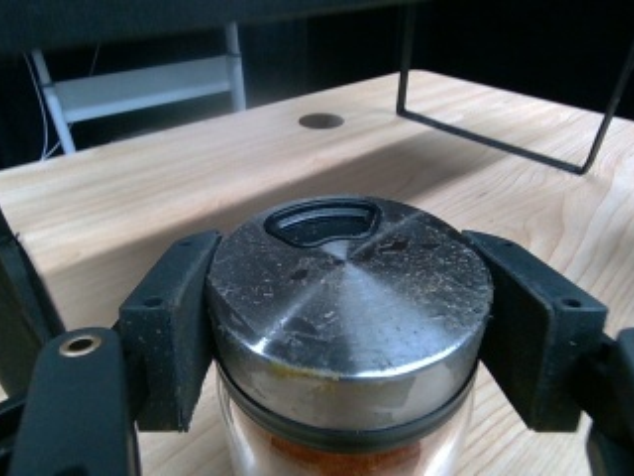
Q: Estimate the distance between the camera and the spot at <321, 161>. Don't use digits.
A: Four hundred eighty-seven millimetres
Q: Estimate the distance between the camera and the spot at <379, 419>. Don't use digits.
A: Seventy-one millimetres
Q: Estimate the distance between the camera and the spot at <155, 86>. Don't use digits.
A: One thousand three hundred seventy-one millimetres
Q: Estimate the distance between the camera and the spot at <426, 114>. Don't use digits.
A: Five hundred ninety-seven millimetres
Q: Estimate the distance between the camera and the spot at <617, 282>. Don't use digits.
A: Three hundred nine millimetres
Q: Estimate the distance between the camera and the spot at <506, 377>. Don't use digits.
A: Eighty-five millimetres
